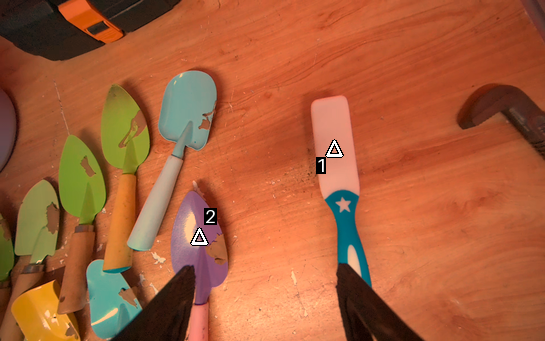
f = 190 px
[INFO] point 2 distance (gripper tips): 5.8 inches
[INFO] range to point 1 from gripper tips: 4.9 inches
